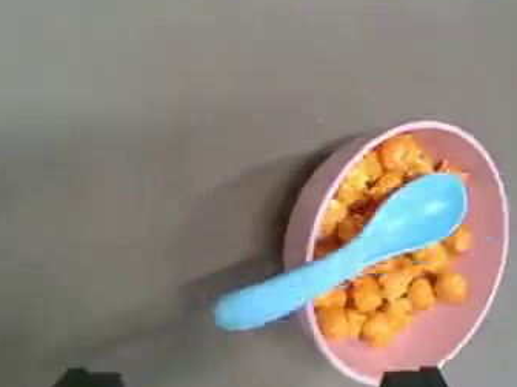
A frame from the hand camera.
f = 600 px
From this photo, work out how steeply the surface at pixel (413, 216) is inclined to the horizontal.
8°
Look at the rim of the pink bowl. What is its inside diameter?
12.8 cm
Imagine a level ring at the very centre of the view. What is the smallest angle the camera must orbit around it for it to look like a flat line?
58°
